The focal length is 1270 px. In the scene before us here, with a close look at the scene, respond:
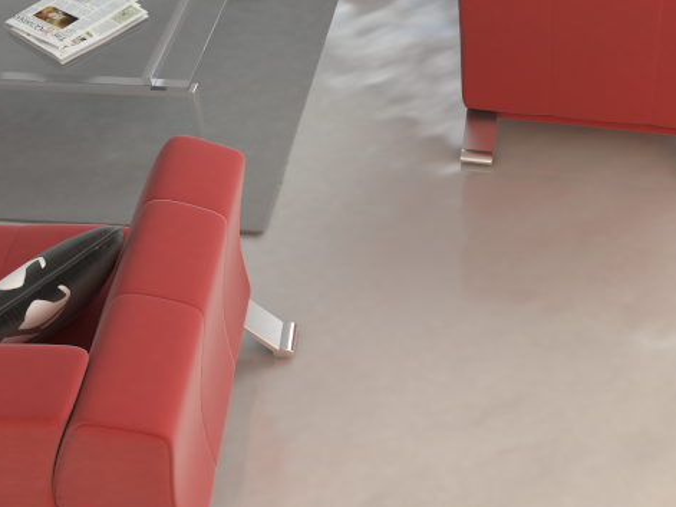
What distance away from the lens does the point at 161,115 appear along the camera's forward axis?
4.19 metres

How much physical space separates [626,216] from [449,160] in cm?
58

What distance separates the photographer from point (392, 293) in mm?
3528

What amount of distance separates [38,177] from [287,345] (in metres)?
1.12

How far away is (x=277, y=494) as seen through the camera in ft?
10.1

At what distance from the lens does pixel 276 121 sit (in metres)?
4.13

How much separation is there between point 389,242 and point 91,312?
992 millimetres

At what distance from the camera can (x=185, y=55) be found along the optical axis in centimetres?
394

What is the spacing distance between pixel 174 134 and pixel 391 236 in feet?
2.83

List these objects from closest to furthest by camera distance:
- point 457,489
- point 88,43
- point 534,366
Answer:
point 457,489 → point 534,366 → point 88,43

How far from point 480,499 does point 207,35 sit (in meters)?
1.77

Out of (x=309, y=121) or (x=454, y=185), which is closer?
(x=454, y=185)

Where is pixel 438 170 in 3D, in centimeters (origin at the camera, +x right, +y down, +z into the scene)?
(31, -26, 390)

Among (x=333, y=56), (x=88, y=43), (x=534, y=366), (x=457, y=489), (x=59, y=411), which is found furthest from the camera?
(x=333, y=56)

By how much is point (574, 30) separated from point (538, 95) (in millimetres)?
275

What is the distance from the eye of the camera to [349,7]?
461 centimetres

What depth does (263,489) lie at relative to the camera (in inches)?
122

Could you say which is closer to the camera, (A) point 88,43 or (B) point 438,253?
(B) point 438,253

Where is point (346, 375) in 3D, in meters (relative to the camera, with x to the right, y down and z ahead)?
(0.02, 0.31, 3.33)

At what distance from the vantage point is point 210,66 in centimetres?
438

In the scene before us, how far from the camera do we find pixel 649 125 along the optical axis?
3795 mm

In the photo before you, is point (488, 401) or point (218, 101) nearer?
point (488, 401)

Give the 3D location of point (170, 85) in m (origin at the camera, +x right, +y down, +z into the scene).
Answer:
(-0.50, -0.50, 3.82)
